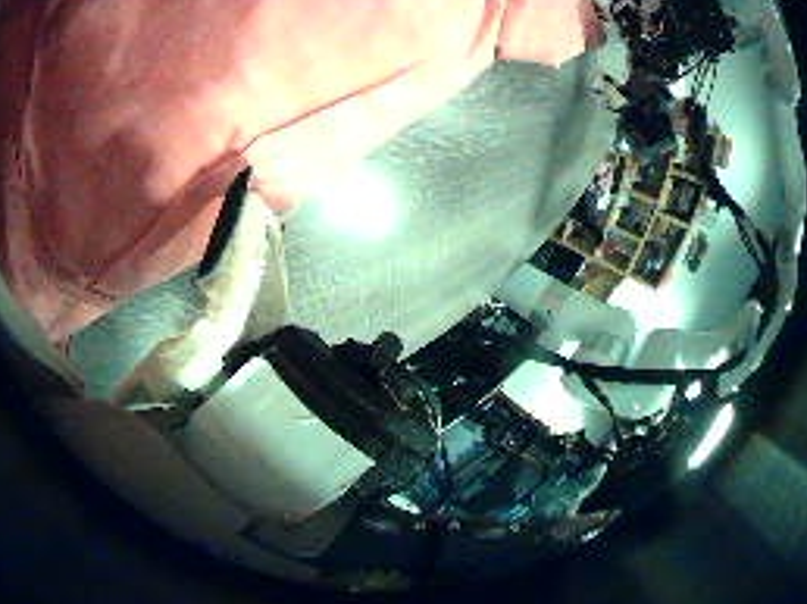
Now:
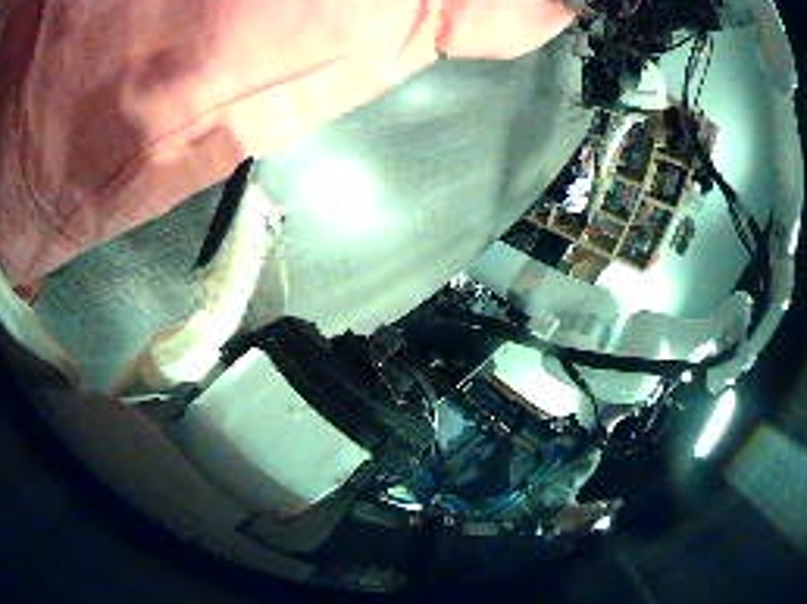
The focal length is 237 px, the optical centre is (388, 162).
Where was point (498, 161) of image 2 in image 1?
[534, 185]
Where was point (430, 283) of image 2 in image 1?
[457, 306]
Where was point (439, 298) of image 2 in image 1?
[465, 321]
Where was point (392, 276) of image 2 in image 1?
[430, 302]
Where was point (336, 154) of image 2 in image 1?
[393, 187]
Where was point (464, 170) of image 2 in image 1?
[504, 197]
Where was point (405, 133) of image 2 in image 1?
[457, 163]
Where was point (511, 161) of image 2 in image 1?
[544, 184]
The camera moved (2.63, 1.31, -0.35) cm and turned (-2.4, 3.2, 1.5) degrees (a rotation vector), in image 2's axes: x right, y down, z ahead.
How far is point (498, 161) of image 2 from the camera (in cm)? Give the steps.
Match in image 1: (534, 185)
Lens distortion: too large to triangulate
Depth ~ 25.5 cm
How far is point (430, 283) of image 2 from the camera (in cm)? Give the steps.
Match in image 1: (457, 306)
Lens distortion: too large to triangulate
Depth ~ 24.8 cm
